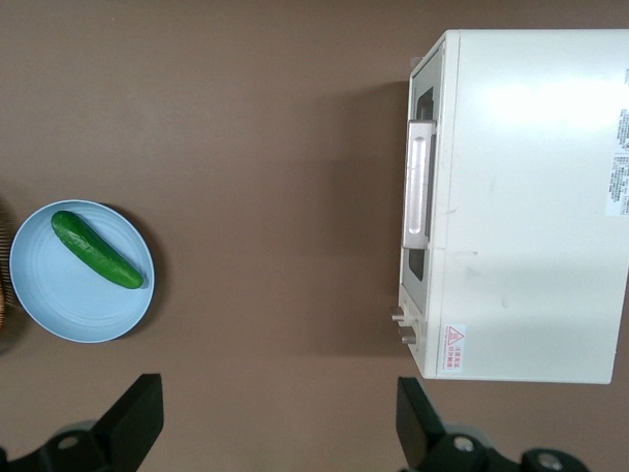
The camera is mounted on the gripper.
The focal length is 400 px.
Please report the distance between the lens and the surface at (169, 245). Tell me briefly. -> Looks like 0.621 m.
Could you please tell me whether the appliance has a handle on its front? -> Yes, it does.
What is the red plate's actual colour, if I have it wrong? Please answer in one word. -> Blue
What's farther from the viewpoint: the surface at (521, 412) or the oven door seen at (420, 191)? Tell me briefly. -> The surface at (521, 412).
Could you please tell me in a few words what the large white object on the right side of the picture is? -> A toaster oven or similar appliance
